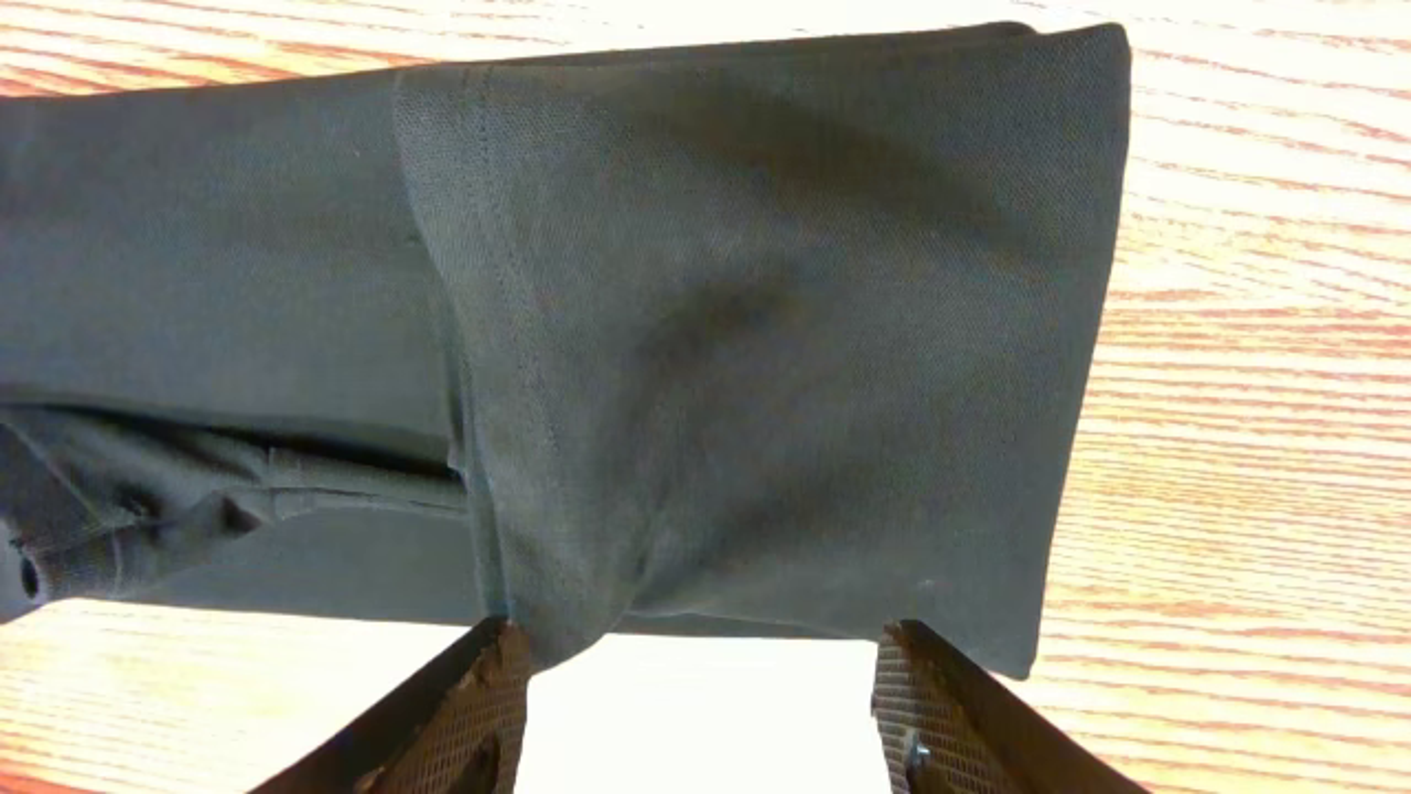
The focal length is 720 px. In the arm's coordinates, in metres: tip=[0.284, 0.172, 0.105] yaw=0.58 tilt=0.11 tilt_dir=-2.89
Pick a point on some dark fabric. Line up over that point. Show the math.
Dark fabric: pixel (673, 290)
Going straight down, the gripper lands at: (742, 366)
Gap right in the picture ≈ -0.018 m
Gap up in the picture ≈ 0.021 m
Picture right, in the arm's axes = (cos(yaw), sin(yaw)) = (cos(0.58), sin(0.58)) = (0.836, 0.548)
Picture up, in the arm's axes = (-sin(yaw), cos(yaw)) = (-0.548, 0.836)
Move = gap right · picture right + gap up · picture up = -0.018 · (0.836, 0.548) + 0.021 · (-0.548, 0.836) = (-0.027, 0.008) m
Goal = tip + move = (0.284, 0.172) + (-0.027, 0.008) = (0.257, 0.180) m
Distance to move = √((-0.027)² + 0.008²) = 0.028 m
Lined up to begin with (within 0.02 m)? 0.028 ≥ 0.02, so no
